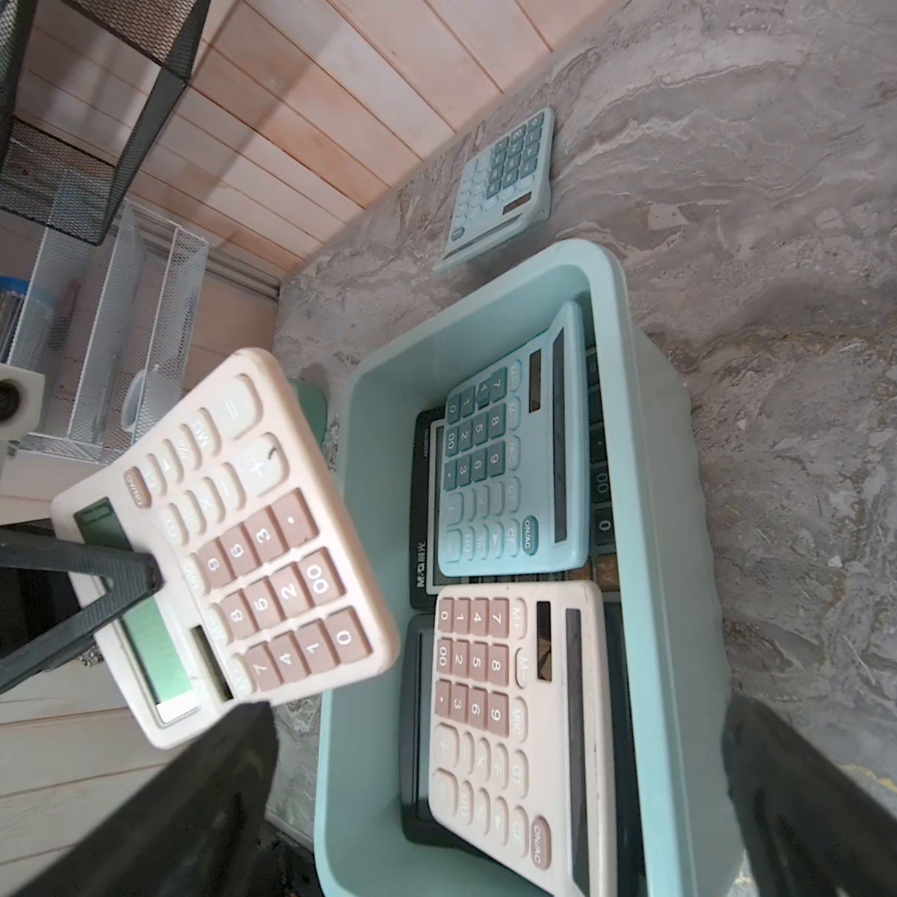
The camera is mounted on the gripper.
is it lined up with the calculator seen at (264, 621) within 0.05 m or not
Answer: No
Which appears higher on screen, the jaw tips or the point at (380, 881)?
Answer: The jaw tips
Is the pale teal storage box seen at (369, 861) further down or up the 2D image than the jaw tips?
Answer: Down
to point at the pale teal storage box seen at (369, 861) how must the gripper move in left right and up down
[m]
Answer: Left by 0.074 m, down by 0.226 m
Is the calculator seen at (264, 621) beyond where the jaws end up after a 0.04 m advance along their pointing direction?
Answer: Yes
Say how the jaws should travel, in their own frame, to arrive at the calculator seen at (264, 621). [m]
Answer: Left by 0.097 m, down by 0.063 m, forward by 0.088 m
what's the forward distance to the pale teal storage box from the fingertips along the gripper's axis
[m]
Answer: 0.087 m
